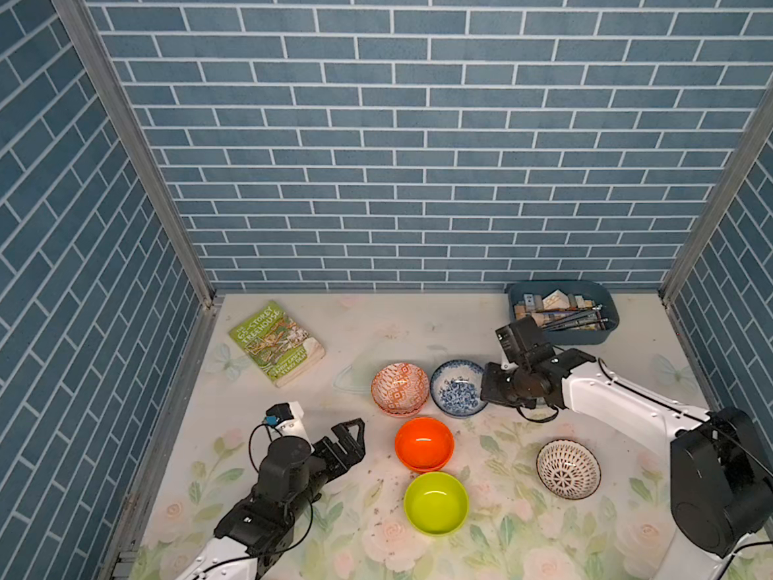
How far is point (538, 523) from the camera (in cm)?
87.0
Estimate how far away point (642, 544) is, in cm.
85.2
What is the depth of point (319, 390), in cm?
105.1
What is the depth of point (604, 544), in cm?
84.8
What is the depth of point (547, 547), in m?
0.846
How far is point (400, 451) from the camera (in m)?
0.915
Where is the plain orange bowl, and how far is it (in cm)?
(423, 445), 93.4 cm
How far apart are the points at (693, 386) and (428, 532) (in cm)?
67.3
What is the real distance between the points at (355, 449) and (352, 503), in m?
0.198
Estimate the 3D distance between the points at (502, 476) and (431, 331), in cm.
38.6
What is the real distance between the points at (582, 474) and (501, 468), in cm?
14.8
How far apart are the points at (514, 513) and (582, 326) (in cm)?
47.8
